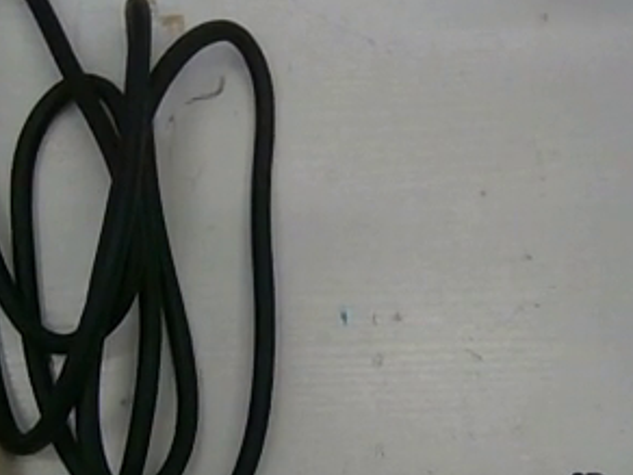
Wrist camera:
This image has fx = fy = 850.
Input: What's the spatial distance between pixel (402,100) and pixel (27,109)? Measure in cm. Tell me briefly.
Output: The straight-line distance between pixel (402,100) and pixel (27,109) is 12.8 cm.
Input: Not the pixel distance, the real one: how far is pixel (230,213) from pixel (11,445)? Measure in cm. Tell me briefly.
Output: From pixel (230,213) to pixel (11,445) it is 10.3 cm.
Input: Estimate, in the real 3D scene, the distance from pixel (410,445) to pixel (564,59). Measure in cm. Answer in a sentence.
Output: Taking depth into account, pixel (410,445) and pixel (564,59) are 15.3 cm apart.
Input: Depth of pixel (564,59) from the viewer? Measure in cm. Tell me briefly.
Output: Pixel (564,59) has a depth from the camera of 31.8 cm.
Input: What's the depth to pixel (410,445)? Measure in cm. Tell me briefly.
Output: The z-distance from the camera to pixel (410,445) is 27.9 cm.
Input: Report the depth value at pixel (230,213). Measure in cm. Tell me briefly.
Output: The picture puts pixel (230,213) at a depth of 29.5 cm.
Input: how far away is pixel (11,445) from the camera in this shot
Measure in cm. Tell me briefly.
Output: Measured from the camera, pixel (11,445) is 26.0 cm away.
